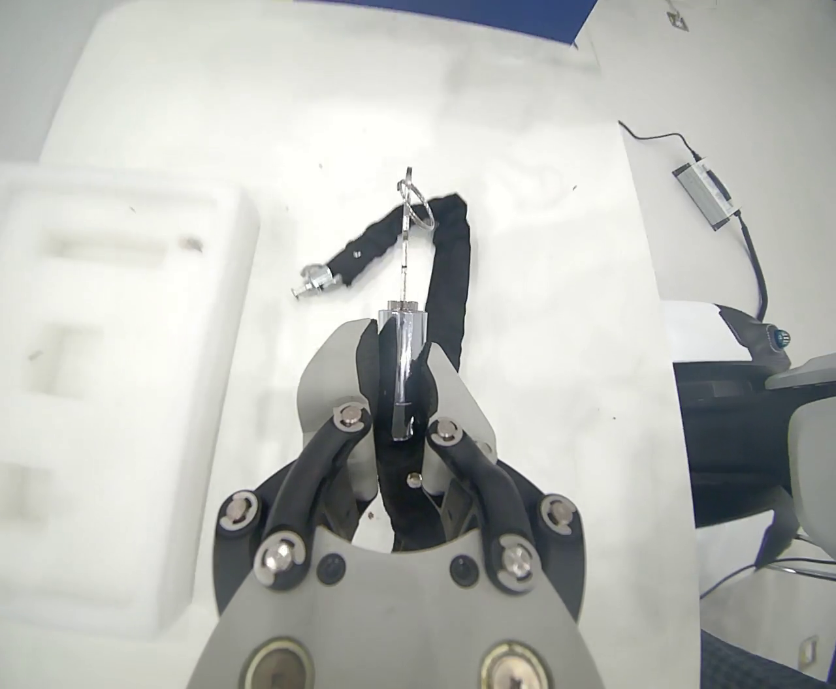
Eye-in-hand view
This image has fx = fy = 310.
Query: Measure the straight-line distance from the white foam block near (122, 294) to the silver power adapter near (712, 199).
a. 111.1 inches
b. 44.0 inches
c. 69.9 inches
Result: c
